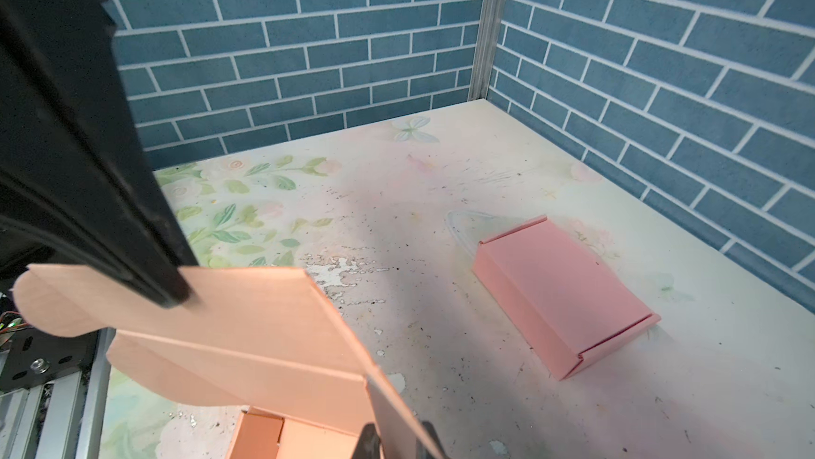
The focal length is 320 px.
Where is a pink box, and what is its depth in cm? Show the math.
Position in the image: (559, 292)
Endpoints: (516, 227), (610, 351)
Size in the image = sqrt((610 - 516)^2 + (351 - 227)^2) = 156 px
Physical size: about 15.5 cm
Depth = focal length * physical size / size in the image = 320 * 15.5 / 156 = 31.8 cm
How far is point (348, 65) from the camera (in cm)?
63.5
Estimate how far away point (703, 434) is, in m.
0.278
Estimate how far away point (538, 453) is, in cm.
26.7
